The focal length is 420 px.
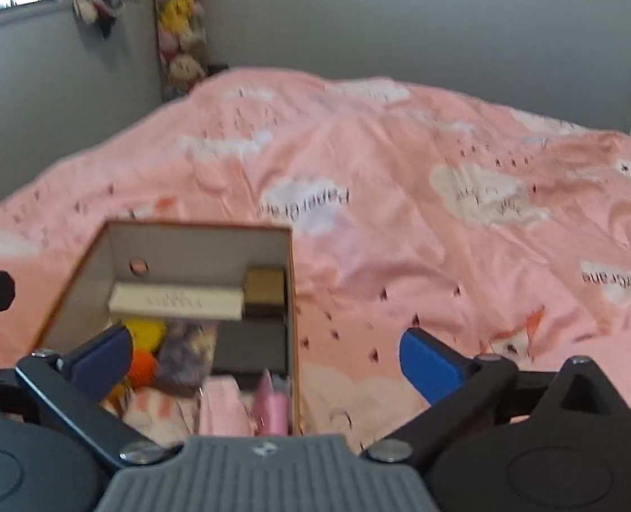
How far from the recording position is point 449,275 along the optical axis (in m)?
0.542

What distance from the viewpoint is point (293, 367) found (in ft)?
1.080

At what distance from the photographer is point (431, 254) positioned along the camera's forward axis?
56.7 cm

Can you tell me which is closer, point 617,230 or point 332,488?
point 332,488

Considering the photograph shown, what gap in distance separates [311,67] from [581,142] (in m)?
1.494

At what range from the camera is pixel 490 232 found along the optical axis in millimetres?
623

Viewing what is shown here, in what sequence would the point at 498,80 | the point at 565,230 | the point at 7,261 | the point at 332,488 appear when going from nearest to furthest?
the point at 332,488 < the point at 7,261 < the point at 565,230 < the point at 498,80

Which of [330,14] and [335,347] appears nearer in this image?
[335,347]

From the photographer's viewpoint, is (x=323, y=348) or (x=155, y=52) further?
(x=155, y=52)

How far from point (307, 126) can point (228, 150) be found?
0.169 m

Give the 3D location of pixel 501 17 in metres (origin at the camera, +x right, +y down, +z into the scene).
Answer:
(0.919, -1.098, 1.645)

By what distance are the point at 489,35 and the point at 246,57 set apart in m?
1.291

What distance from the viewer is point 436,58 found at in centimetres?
185.4

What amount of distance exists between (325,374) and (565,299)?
333 millimetres

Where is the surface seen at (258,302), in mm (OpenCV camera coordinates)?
(-61, 51, 455)

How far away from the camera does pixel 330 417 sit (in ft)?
1.289

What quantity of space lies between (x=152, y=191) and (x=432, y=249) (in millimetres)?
439

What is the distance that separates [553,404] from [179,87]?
241.4 cm

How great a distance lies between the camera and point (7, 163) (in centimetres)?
128.7

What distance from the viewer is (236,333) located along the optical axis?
0.445m

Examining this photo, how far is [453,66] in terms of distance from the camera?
1.847 meters

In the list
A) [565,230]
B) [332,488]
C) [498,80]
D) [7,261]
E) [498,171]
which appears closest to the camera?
[332,488]

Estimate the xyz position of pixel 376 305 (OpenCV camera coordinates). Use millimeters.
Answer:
(80, 65, 547)
